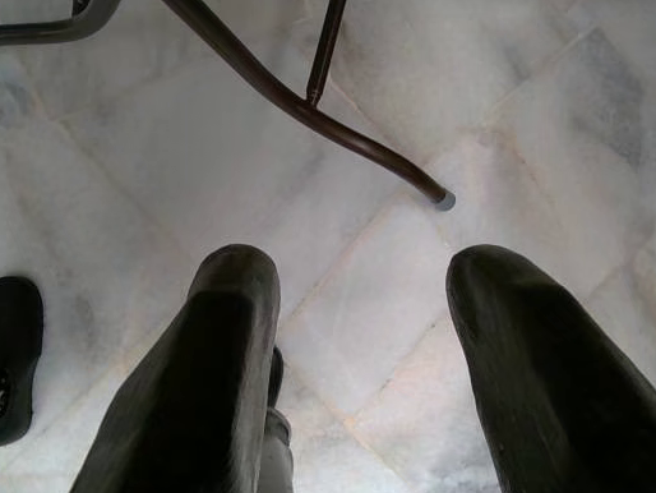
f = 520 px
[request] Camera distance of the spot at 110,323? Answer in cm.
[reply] About 64.6 centimeters
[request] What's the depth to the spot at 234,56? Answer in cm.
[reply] About 45.1 centimeters
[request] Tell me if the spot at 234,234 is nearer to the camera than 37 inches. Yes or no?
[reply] Yes
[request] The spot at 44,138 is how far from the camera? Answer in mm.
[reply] About 653 millimeters
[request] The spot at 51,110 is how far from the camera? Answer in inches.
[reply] About 25.8 inches
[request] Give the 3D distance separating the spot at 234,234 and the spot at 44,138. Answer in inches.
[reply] About 10.6 inches
